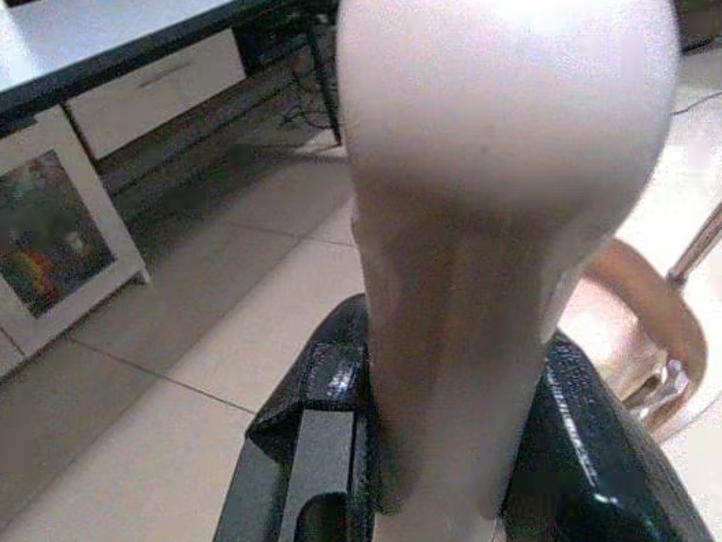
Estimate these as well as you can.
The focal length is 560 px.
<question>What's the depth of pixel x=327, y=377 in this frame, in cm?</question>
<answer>6.8</answer>
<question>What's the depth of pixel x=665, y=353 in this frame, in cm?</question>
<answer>50.3</answer>
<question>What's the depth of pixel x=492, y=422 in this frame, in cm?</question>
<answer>6.2</answer>
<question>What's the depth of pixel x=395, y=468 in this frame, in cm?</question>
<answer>7.0</answer>
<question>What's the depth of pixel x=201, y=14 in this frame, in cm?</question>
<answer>65.9</answer>
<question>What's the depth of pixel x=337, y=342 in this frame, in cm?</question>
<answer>7.5</answer>
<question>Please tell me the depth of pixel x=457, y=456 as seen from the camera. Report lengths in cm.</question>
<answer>6.5</answer>
